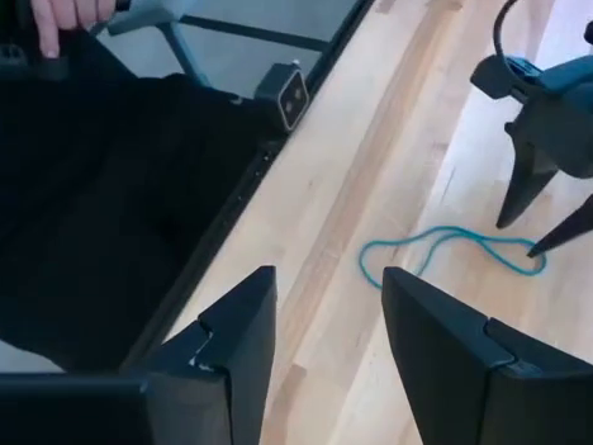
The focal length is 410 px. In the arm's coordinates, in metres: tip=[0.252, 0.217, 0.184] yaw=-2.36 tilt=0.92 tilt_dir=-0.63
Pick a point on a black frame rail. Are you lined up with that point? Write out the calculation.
Black frame rail: pixel (278, 133)
Where the gripper would land if lowered straight down: (376, 397)
Error right in the picture ~ -0.069 m
Error up in the picture ~ 0.227 m
Picture right, in the arm's axes = (cos(yaw), sin(yaw)) = (cos(-2.36), sin(-2.36)) = (-0.710, -0.704)
Picture up, in the arm's axes = (-sin(yaw), cos(yaw)) = (0.704, -0.710)
Move = error right * picture right + error up * picture up = -0.069 * (-0.710, -0.704) + 0.227 * (0.704, -0.710) = (0.209, -0.113) m
Goal = tip + move = (0.252, 0.217) + (0.209, -0.113) = (0.461, 0.104) m
Distance to move = sqrt(0.209**2 + (-0.113)**2) = 0.238 m
Lined up (within 0.02 m)? 0.238 >= 0.02, so no
